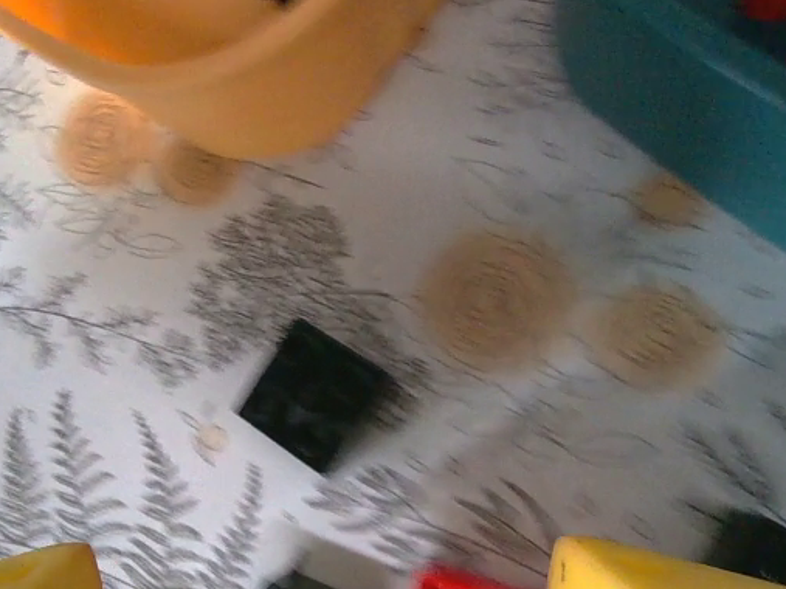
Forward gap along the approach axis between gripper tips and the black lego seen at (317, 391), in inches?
Around 2.7 inches
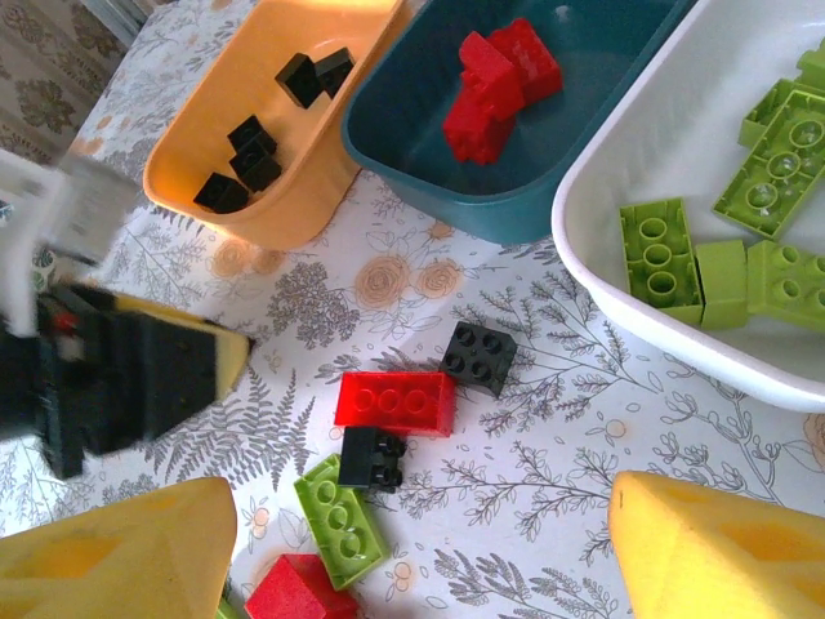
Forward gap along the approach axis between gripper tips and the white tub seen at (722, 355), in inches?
Around 3.5 inches
